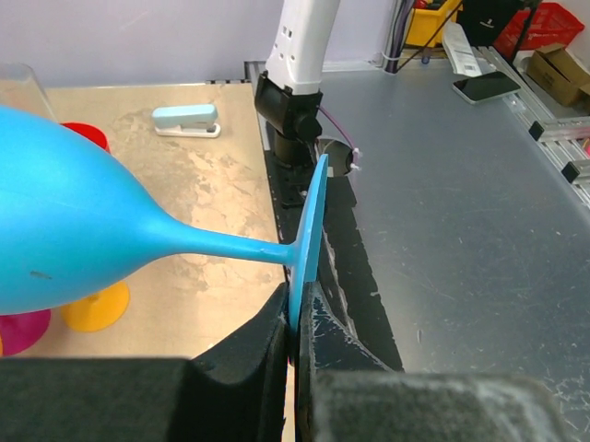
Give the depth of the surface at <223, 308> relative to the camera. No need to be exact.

49 centimetres

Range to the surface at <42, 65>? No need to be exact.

77 centimetres

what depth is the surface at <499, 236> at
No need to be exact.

57 centimetres

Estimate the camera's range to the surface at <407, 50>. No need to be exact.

84 centimetres

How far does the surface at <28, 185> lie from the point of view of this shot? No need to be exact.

13 centimetres

